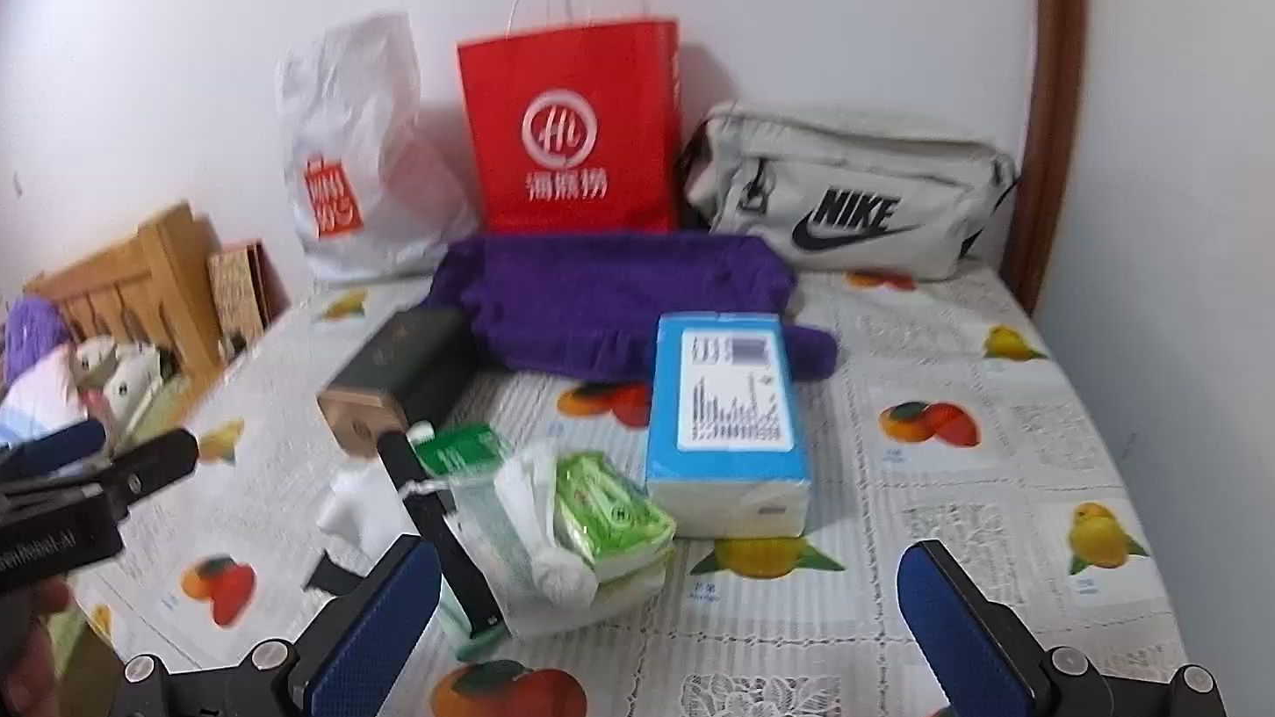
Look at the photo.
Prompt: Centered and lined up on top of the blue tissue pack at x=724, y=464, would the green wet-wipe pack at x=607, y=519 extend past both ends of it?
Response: no

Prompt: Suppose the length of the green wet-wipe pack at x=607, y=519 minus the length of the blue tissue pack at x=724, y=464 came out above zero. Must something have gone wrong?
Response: yes

